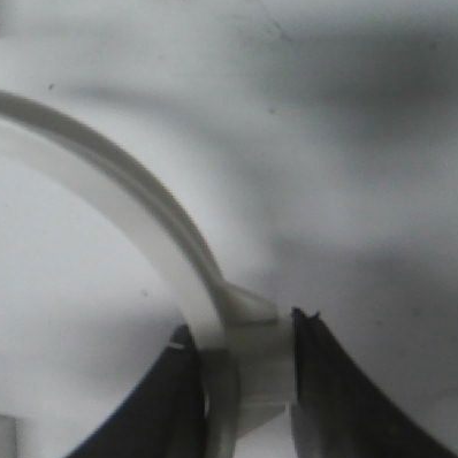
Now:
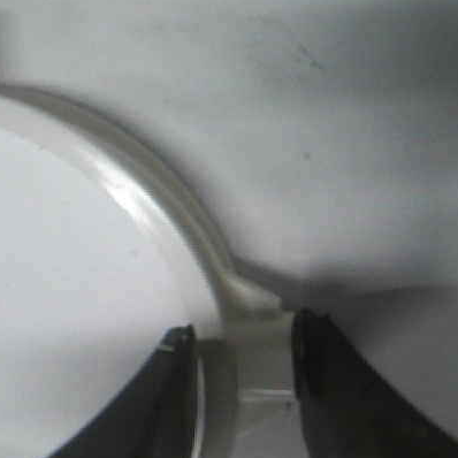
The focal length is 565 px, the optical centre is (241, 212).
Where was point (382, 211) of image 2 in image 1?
[328, 160]
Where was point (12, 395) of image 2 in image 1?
[6, 299]
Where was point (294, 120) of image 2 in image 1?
[264, 81]
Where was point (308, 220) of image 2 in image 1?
[270, 164]
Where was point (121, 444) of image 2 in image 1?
on the gripper
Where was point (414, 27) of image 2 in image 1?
[364, 14]
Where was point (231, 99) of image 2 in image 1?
[215, 60]
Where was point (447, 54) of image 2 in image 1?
[387, 38]
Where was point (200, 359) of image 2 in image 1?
moved
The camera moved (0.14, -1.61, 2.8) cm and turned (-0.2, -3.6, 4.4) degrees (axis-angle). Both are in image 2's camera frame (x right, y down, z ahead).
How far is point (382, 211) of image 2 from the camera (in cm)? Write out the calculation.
In image 1: (328, 160)
Lens distortion: small
With the camera's turn undone = (328, 160) rotated by (0.2, 3.6, -4.4) degrees = (360, 149)
Disparity in y = 149 − 211 = -62 px
Pixels from centre = 149 − 212 = -63 px
Depth = (focal length × move down − pixels from centre × move ahead) ÷ disparity = (565 × (-1.61) − (-63) × 2.8) ÷ (-62) = (-909.65 − (-176.4)) ÷ (-62) = -733.25 ÷ (-62) = 11.8 cm
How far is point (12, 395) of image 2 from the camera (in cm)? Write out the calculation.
In image 1: (6, 299)
Lens distortion: small
With the camera's turn undone = (6, 299) rotated by (0.2, 3.6, -4.4) degrees = (54, 311)
Disparity in y = 311 − 395 = -84 px
Pixels from centre = 311 − 212 = 99 px
Depth = (focal length × move down − pixels from centre × move ahead) ÷ disparity = (565 × (-1.61) − 99 × 2.8) ÷ (-84) = (-909.65 − 277.2) ÷ (-84) = -1186.85 ÷ (-84) = 14.1 cm
